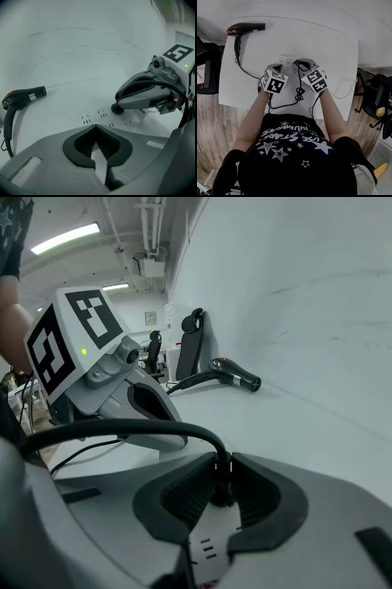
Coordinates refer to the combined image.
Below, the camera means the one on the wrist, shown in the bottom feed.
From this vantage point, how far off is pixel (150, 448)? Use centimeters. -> Approximately 14.7 cm
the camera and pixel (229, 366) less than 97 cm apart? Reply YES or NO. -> YES
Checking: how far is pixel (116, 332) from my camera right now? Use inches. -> Approximately 4.7 in
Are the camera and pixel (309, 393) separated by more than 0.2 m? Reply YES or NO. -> YES
